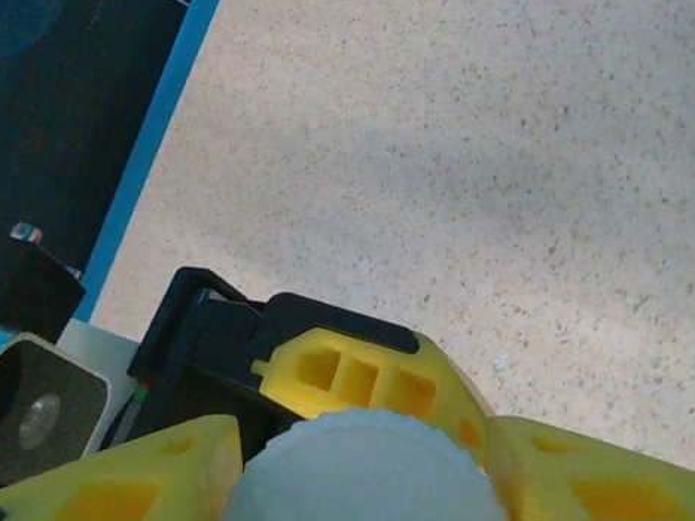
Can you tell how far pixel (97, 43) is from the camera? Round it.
62 centimeters, roughly.
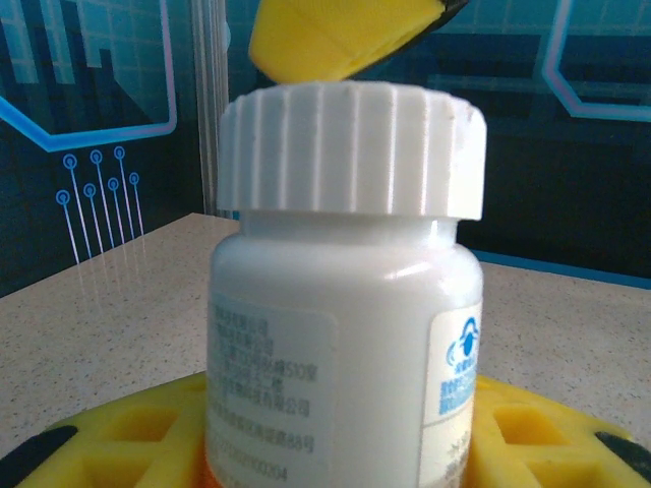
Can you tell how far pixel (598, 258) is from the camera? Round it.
56 centimeters, roughly.
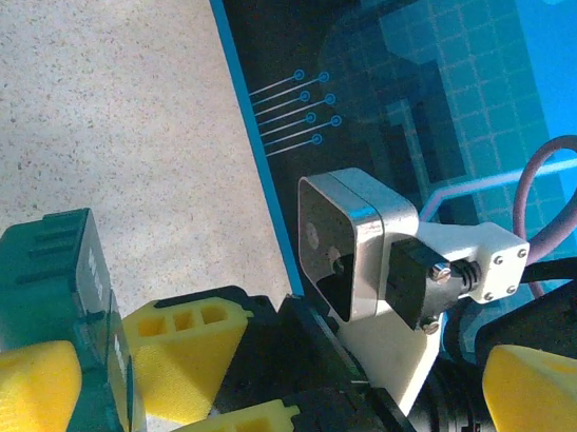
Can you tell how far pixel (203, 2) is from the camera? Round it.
64 centimeters, roughly.
